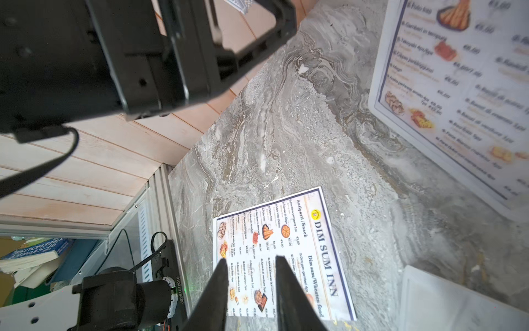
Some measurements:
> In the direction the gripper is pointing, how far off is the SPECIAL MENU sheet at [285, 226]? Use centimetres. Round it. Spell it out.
fourteen centimetres
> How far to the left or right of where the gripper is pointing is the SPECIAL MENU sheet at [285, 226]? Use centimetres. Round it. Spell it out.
right four centimetres
